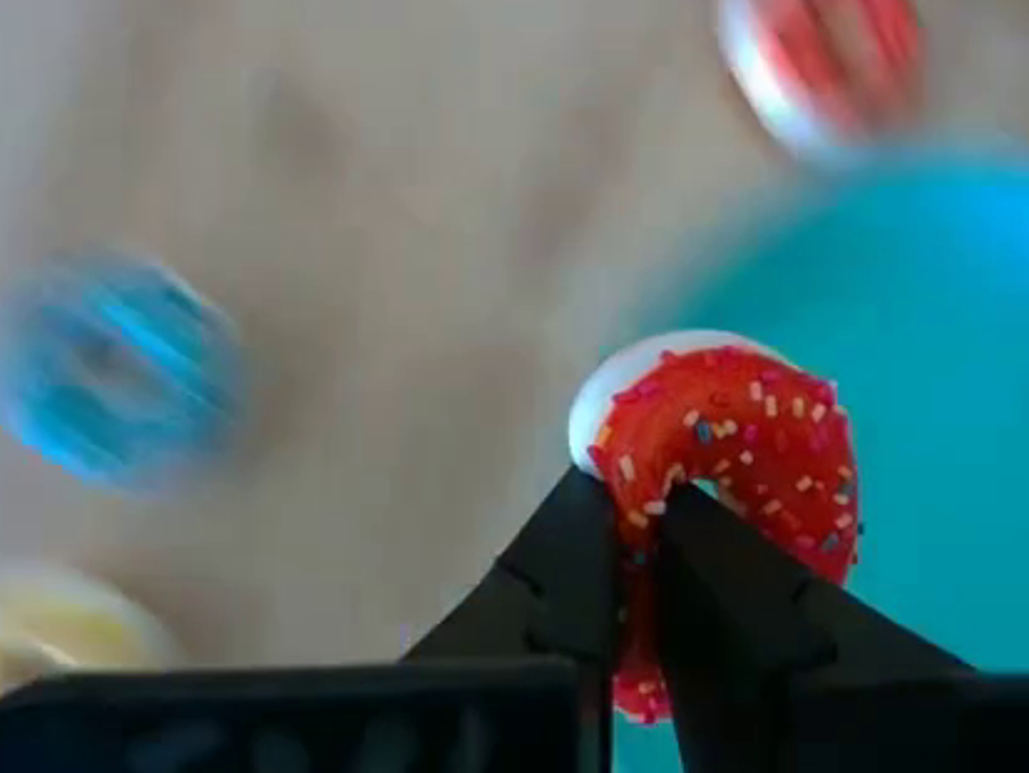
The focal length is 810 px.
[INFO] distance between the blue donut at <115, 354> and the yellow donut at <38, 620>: 7 cm
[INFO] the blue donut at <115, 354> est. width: 6 cm
